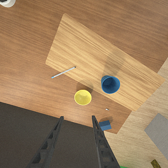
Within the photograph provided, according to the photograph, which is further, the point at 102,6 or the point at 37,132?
the point at 37,132

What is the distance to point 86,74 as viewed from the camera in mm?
403

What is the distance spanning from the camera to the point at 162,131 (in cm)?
119.9

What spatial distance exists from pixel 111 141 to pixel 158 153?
1118mm

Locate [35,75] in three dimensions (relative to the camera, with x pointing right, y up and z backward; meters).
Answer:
(-0.264, 0.046, -0.412)

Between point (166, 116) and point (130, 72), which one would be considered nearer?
point (130, 72)

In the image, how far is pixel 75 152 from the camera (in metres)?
0.51

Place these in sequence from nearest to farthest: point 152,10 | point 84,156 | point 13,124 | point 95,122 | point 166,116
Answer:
1. point 95,122
2. point 152,10
3. point 84,156
4. point 13,124
5. point 166,116

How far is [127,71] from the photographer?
1.285 ft

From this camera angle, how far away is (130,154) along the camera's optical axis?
173.0 centimetres

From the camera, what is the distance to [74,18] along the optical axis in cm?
32.5

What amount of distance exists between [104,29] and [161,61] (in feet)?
1.04

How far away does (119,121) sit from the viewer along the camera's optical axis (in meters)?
0.50

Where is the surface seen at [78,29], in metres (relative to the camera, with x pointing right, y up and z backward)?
(-0.026, 0.240, -0.338)

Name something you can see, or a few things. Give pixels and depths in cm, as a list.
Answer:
- pen [63, 72]: 39.5 cm
- block [105, 125]: 46.9 cm
- cup [110, 84]: 40.6 cm
- bowl [83, 97]: 44.3 cm

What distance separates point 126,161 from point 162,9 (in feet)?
8.97

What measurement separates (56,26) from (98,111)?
49.6cm

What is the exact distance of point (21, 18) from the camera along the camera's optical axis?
33.0cm
